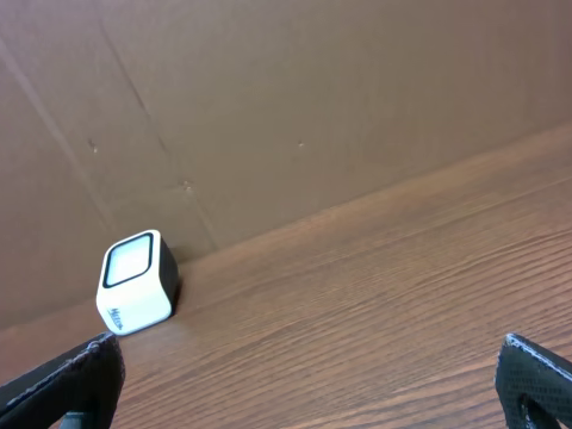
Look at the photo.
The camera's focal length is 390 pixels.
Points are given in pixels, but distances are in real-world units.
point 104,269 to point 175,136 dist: 0.217 m
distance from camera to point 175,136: 0.591 m
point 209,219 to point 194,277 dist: 0.099 m
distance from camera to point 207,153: 0.601 m
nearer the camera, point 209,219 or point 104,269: Point 104,269
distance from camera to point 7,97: 0.568 m
